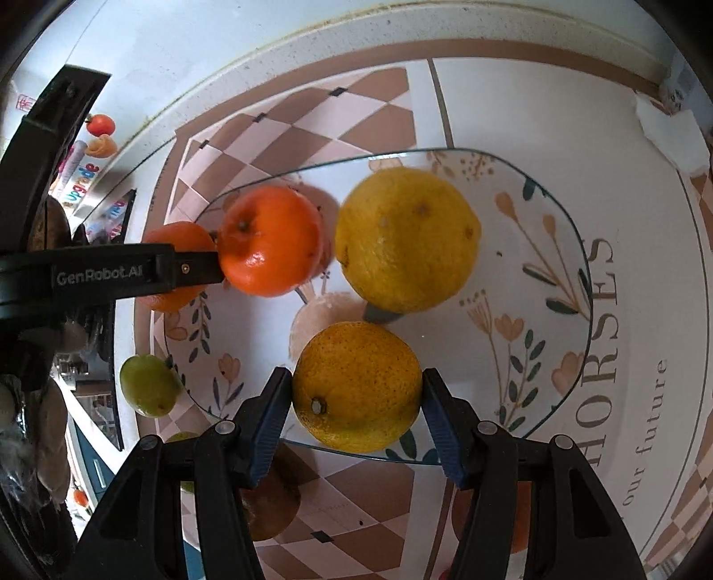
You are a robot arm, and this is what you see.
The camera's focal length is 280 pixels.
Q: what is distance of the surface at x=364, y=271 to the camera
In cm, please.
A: 9.7 cm or so.
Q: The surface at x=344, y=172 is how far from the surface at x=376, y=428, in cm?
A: It's about 13.0 cm.
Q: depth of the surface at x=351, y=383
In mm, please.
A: Approximately 93 mm.
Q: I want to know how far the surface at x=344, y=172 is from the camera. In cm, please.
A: The depth is 14.3 cm.
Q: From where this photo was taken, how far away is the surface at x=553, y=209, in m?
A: It's 0.101 m away.
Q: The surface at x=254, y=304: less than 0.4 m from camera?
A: Yes.
